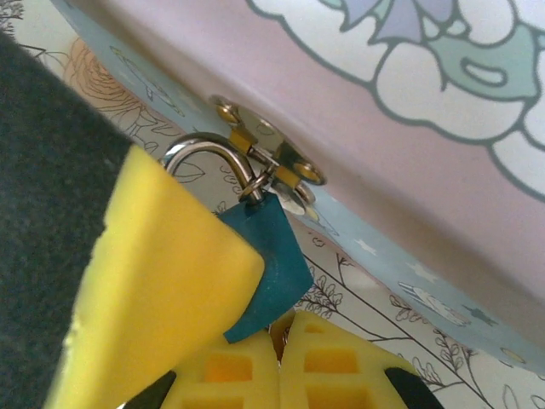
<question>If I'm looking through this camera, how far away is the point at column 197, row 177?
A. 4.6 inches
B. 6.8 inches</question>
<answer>A</answer>
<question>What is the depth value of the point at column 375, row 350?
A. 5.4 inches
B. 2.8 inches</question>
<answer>B</answer>
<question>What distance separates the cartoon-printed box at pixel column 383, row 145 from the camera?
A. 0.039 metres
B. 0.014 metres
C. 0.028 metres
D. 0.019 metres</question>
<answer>A</answer>
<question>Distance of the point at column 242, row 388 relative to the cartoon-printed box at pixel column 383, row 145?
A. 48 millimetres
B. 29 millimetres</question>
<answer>A</answer>
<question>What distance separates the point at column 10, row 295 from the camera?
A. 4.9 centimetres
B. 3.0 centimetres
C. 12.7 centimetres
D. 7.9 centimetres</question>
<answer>B</answer>
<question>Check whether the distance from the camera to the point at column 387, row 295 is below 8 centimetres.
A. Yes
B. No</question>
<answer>B</answer>
